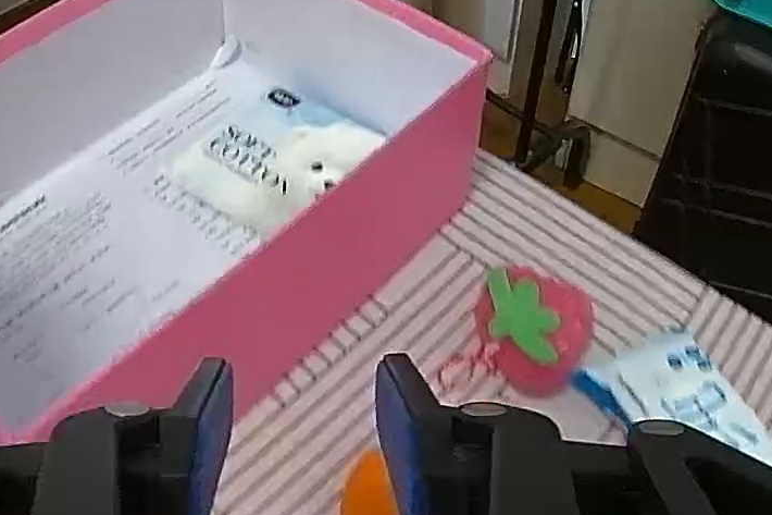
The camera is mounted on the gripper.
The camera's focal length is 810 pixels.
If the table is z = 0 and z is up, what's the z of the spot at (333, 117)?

Around 0.017 m

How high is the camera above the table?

Around 0.333 m

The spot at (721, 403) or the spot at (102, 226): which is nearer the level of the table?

The spot at (102, 226)

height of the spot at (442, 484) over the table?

Around 0.227 m

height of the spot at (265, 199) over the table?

Around 0.018 m

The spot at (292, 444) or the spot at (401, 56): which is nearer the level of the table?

The spot at (292, 444)

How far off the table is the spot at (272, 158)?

Around 0.020 m

